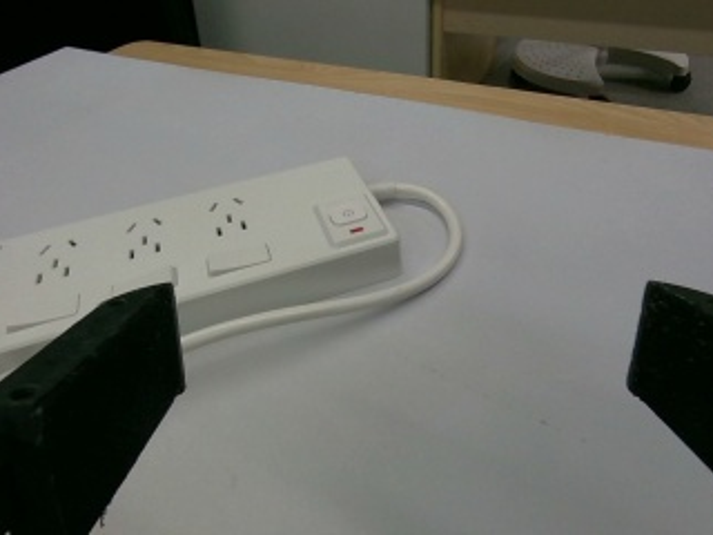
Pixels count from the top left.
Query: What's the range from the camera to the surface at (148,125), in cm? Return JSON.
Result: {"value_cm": 40.0}
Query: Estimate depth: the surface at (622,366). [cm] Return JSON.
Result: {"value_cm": 19.6}
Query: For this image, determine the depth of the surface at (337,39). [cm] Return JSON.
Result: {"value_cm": 143.2}
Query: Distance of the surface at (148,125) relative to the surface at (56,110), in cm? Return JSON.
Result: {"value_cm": 11.6}
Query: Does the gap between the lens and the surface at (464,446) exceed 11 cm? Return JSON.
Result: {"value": true}
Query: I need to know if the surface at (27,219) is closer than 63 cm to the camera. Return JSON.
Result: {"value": true}
